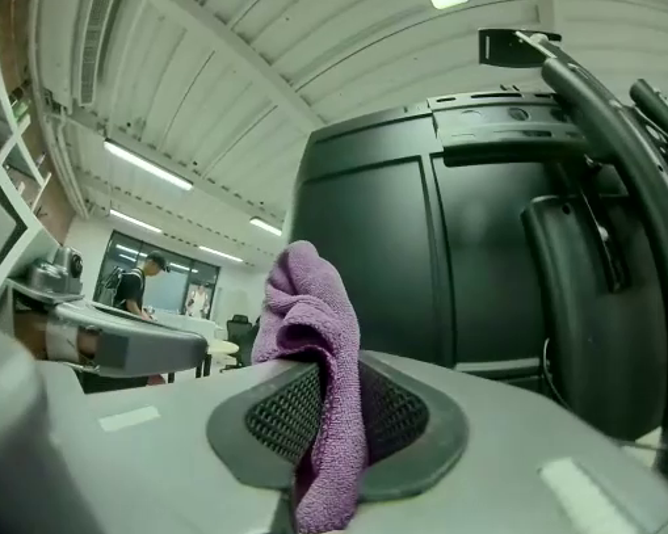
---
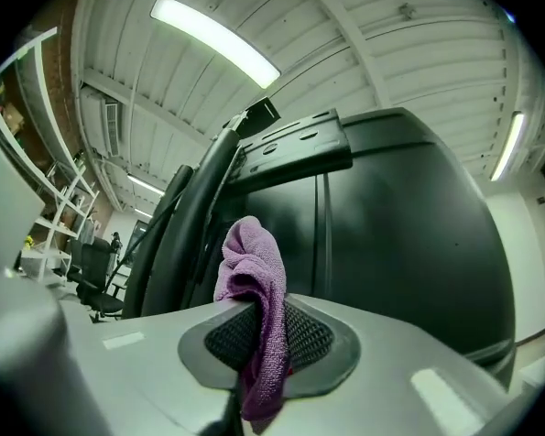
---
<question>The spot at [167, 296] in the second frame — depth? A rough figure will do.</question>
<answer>13cm.</answer>
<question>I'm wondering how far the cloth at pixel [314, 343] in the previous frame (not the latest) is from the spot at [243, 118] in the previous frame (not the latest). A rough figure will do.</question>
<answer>230cm.</answer>
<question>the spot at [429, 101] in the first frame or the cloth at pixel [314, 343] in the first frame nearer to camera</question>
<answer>The cloth at pixel [314, 343] in the first frame.</answer>
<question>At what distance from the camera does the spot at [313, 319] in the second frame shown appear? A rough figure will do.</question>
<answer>7cm.</answer>
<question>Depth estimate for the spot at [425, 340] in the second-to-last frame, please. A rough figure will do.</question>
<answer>21cm.</answer>
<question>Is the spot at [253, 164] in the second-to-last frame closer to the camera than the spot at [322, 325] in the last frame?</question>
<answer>No.</answer>
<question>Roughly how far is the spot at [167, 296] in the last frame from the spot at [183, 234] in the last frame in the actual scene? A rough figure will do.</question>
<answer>8cm.</answer>
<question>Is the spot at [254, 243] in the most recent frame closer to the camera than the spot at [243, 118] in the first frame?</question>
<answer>Yes.</answer>
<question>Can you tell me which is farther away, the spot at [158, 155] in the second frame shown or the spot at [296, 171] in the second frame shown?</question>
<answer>The spot at [158, 155] in the second frame shown.</answer>
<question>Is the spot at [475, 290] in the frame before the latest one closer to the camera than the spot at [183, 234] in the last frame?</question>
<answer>No.</answer>
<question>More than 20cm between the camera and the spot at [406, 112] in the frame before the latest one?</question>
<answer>Yes.</answer>
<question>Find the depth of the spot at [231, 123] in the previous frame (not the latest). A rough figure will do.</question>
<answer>164cm.</answer>
